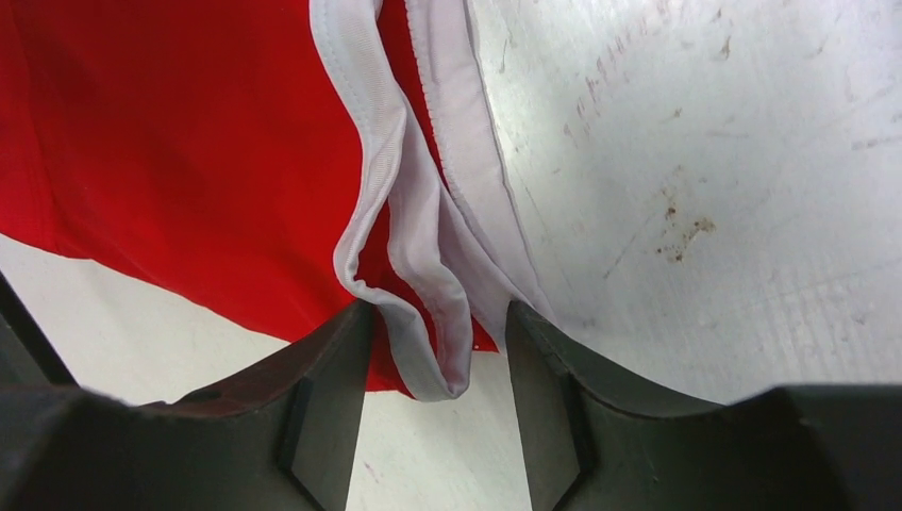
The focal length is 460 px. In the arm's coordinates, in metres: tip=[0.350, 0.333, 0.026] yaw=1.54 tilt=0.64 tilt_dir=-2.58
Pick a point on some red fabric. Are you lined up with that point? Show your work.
Red fabric: at (180, 143)
Going straight down, the gripper lands at: (438, 311)
Offset right in the image ≈ -0.102 m
Offset up in the image ≈ 0.049 m
Image right, in the arm's axes = (cos(yaw), sin(yaw)) = (cos(1.54), sin(1.54)) = (0.031, 1.000)
Image up, in the arm's axes = (-sin(yaw), cos(yaw)) = (-1.000, 0.031)
Move = offset right × image right + offset up × image up = -0.102 × (0.031, 1.000) + 0.049 × (-1.000, 0.031) = (-0.052, -0.100) m
New position = tip + move = (0.350, 0.333) + (-0.052, -0.100) = (0.298, 0.233) m
Length of the move = √((-0.052)² + (-0.100)²) = 0.113 m
Lined up (within 0.02 m)? 0.113 ≥ 0.02, so no
